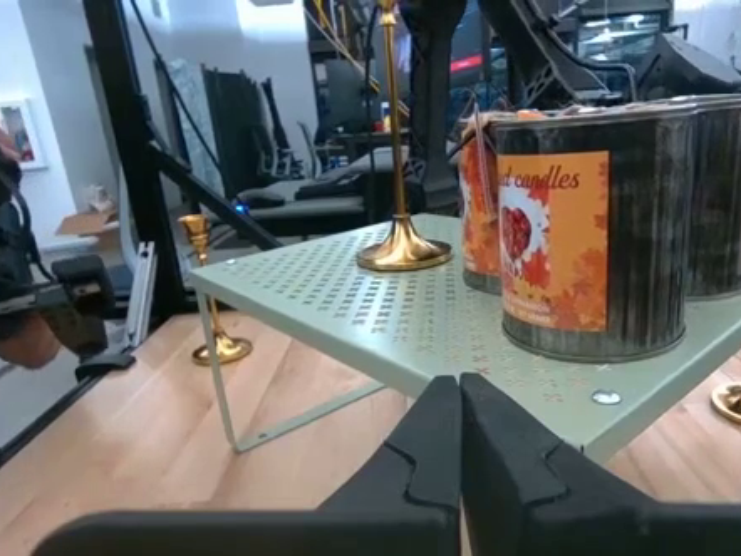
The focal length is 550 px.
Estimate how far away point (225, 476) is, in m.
0.412
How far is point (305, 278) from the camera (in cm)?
33.4
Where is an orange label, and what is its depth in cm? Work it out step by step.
Position in the image: (554, 185)
Endpoints: (553, 156), (553, 327)
Span in pixels = 327 - 156 = 171 px
Physical span: about 5.7 cm
Distance = focal length * physical span / span in pixels = 550 * 5.7 / 171 = 18.3 cm
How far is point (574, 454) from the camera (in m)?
0.072
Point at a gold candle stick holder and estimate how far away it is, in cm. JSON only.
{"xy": [736, 399], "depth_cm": 44.2}
